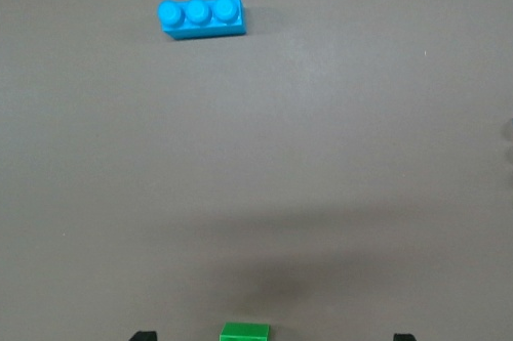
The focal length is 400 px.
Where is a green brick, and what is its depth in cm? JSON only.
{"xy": [240, 340], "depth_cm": 52.0}
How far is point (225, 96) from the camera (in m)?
0.509
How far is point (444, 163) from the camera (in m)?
0.524
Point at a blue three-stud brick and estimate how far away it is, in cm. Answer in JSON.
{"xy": [199, 17], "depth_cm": 44.9}
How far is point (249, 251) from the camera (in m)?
0.539
